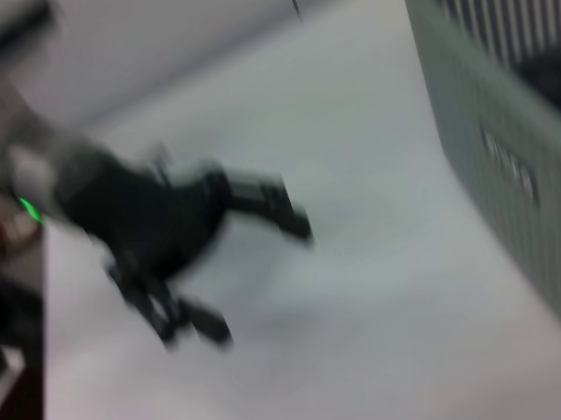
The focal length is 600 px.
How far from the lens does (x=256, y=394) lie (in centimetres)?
39.3

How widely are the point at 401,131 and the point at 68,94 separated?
465 millimetres

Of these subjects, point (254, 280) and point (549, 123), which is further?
point (254, 280)

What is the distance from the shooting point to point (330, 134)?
544 millimetres

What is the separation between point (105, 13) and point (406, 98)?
399 millimetres

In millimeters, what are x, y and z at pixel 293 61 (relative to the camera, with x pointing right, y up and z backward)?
(14, 161, -647)

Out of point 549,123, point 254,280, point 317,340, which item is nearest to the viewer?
point 549,123

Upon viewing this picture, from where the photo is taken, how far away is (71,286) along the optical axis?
0.54m

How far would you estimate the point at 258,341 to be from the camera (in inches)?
16.62

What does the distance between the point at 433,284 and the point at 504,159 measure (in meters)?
0.12

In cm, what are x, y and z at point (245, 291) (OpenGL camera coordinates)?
(-2.6, -6.2, -45.9)

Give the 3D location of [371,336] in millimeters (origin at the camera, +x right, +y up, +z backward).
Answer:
(59, -83, -392)

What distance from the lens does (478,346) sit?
14.20 inches

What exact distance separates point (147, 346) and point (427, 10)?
30.9cm

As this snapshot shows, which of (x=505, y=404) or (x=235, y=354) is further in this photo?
(x=235, y=354)

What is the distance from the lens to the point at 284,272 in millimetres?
457

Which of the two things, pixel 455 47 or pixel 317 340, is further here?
pixel 317 340

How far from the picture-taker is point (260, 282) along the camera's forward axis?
1.506 ft

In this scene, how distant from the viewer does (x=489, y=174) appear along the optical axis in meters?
0.36

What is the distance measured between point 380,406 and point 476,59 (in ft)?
0.67

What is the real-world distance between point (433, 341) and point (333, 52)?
0.36 metres

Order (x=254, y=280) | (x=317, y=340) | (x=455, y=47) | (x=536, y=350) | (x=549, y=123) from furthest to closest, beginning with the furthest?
(x=254, y=280), (x=317, y=340), (x=536, y=350), (x=455, y=47), (x=549, y=123)

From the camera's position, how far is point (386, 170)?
488 mm
